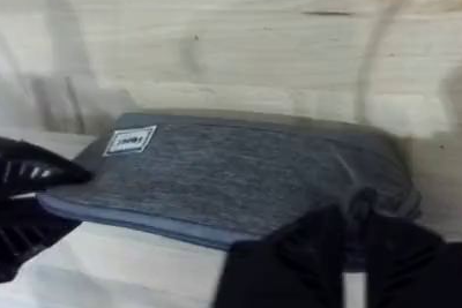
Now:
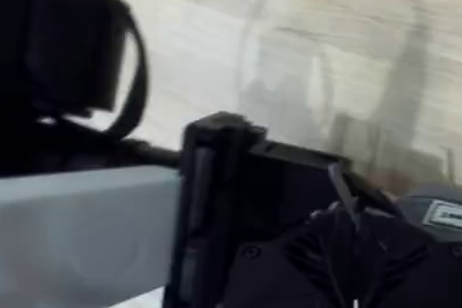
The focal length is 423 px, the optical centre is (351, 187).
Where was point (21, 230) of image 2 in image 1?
out of view
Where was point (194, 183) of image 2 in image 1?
out of view
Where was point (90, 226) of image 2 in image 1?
out of view
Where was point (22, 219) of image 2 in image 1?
out of view
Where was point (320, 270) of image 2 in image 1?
on the gripper
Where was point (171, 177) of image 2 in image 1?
out of view
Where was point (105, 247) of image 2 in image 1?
out of view
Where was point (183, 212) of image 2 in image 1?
out of view
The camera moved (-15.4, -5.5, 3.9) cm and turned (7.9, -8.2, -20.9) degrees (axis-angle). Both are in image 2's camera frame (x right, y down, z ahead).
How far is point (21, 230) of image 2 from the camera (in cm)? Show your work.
Same point in image 1: out of view, so can't triangulate
Estimated depth ≈ 15.2 cm
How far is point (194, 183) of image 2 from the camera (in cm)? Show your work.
Same point in image 1: out of view, so can't triangulate
Estimated depth ≈ 19.0 cm
